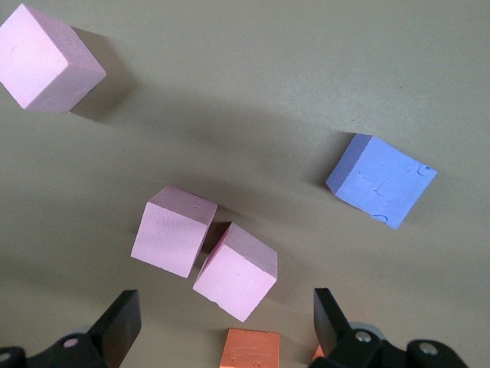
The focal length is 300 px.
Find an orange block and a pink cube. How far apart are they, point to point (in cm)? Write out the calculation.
Orange block: pixel (249, 349), depth: about 33.1 cm
Pink cube: pixel (178, 216), depth: about 27.0 cm
Difference in the image plane: about 16.9 cm
Depth difference = 33.1 - 27.0 = 6.1 cm
Distance = sqrt(difference in the image plane^2 + depth difference^2) = sqrt(16.9^2 + 6.1^2) = 18.0 cm
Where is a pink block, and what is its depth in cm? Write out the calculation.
Location: (239, 272)
Opposite edges: (218, 304), (260, 241)
Size in the image = sqrt((260 - 218)^2 + (304 - 241)^2) = 76 px
Physical size: about 7.7 cm
Depth = focal length * physical size / size in the image = 300 * 7.7 / 76 = 30.4 cm
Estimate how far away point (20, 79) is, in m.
0.259
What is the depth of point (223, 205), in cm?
32.8
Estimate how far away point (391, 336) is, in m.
0.342
